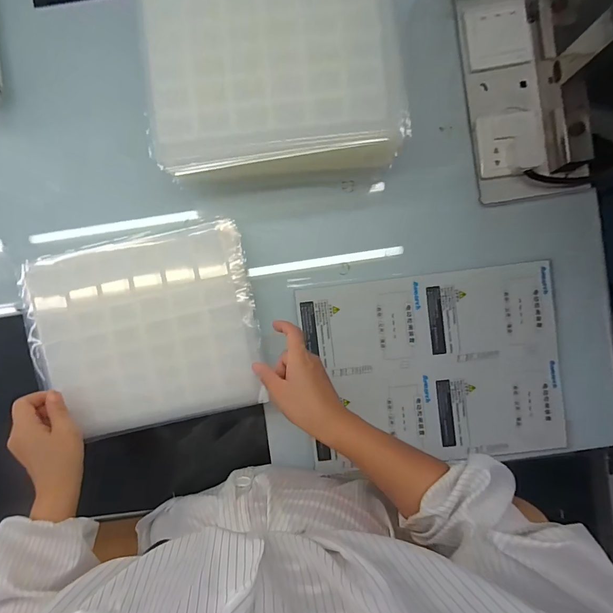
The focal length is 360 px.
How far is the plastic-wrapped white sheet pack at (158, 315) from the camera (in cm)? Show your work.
Edges: (30, 355), (254, 308)
Physical size ≈ 29.5 cm
Apparent size = √((254 - 30)² + (355 - 308)²) = 229 px
Depth = focal length × physical size / apparent size = 360 × 29.5 / 229 = 46.4 cm
